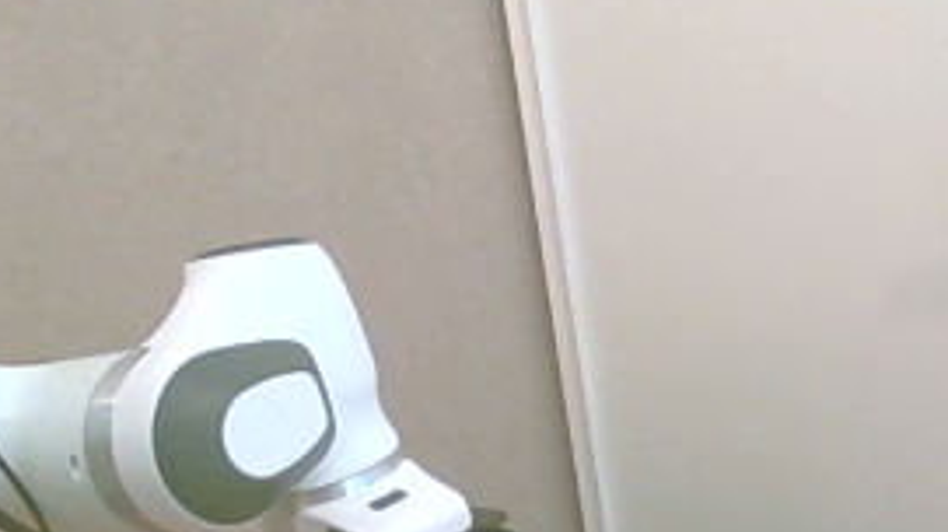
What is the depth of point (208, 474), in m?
0.65
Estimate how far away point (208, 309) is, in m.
0.69
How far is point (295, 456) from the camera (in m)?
0.69
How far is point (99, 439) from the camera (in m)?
0.66
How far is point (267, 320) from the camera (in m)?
0.70
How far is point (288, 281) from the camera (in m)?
0.72
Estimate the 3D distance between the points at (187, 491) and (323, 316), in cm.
12.8
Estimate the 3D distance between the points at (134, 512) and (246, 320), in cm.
10.9
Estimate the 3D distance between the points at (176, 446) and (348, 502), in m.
0.12
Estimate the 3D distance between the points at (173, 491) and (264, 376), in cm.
6.9
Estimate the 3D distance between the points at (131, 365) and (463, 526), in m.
0.19
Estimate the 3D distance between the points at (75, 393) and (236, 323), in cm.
8.3
